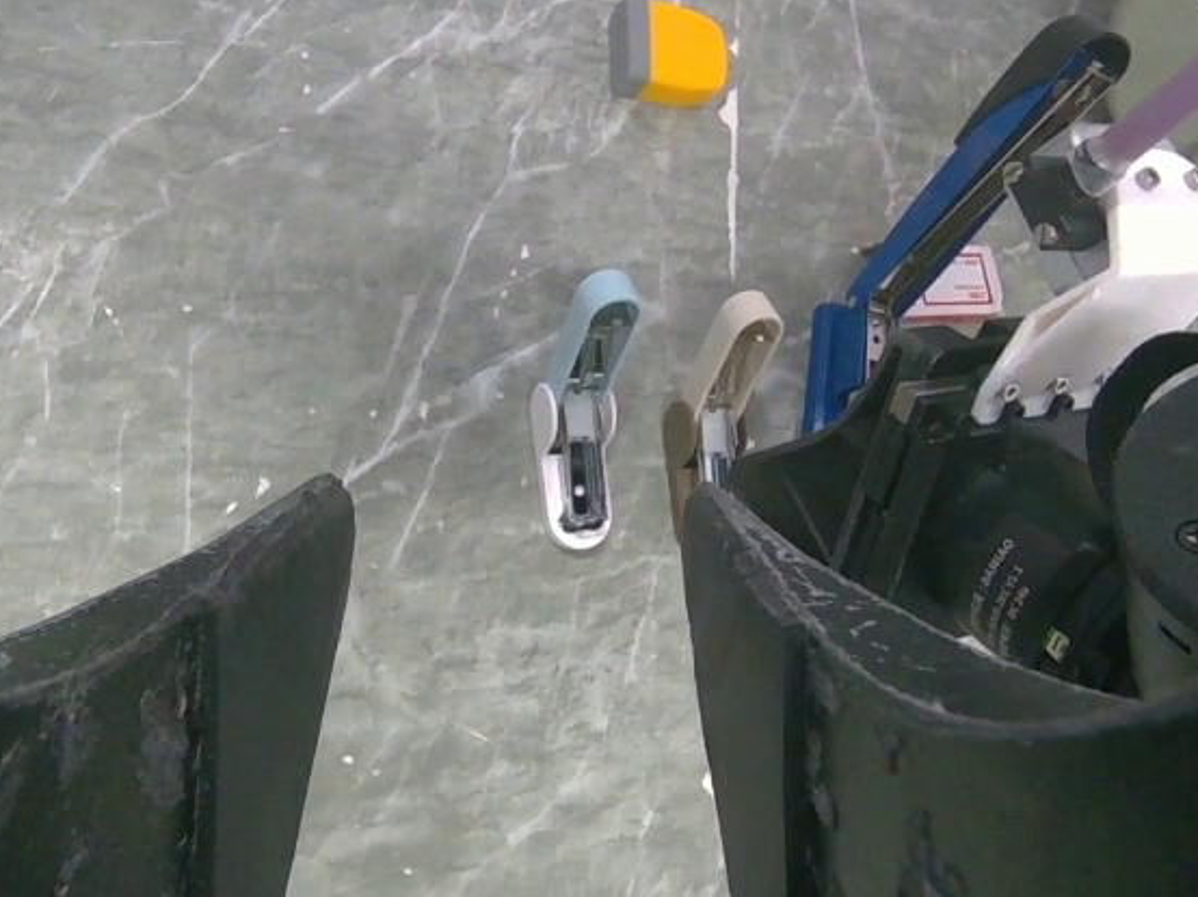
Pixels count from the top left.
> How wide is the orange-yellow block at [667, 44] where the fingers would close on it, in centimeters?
5.6 cm
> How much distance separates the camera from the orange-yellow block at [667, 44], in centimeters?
42.2 cm
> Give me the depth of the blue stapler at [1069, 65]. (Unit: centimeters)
33.5 cm
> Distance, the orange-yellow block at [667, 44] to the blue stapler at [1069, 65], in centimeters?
16.5 cm
